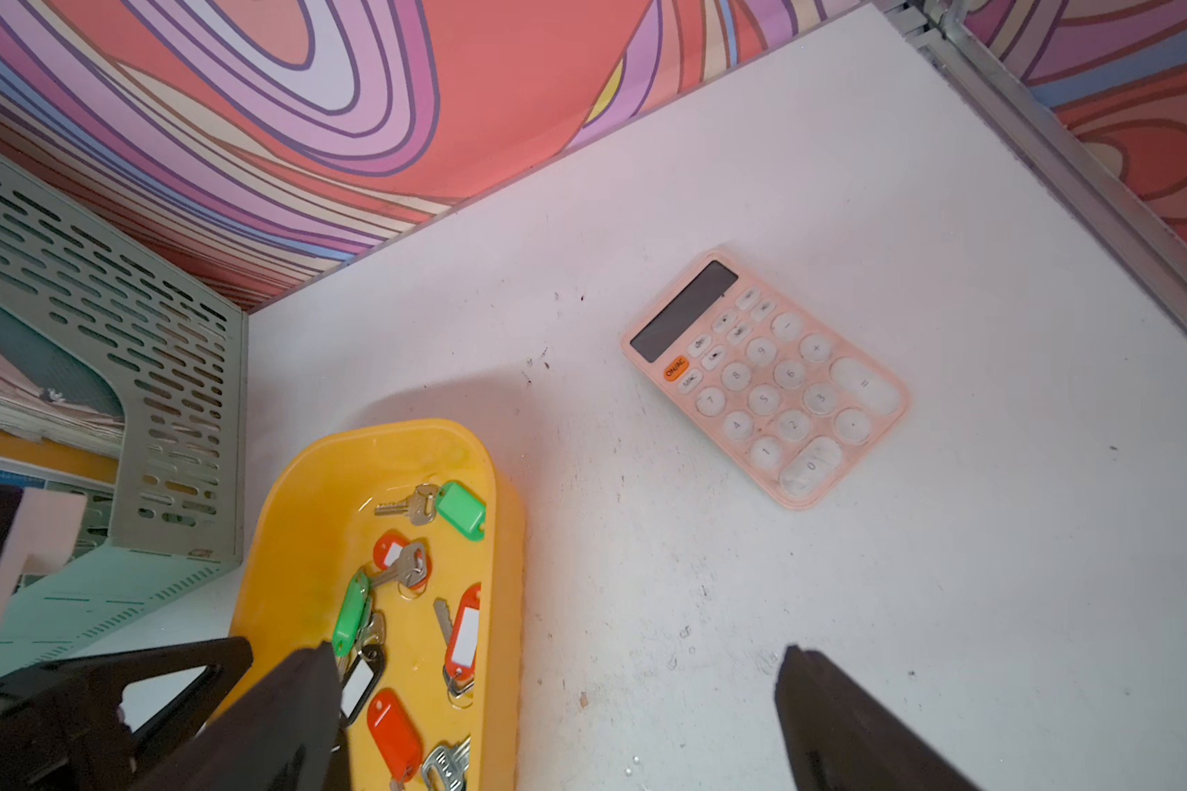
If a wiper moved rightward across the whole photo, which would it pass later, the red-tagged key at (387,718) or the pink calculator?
the pink calculator
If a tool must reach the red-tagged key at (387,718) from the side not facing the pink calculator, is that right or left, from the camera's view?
left
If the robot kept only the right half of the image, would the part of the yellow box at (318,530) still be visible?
no
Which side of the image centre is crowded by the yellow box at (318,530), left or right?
left
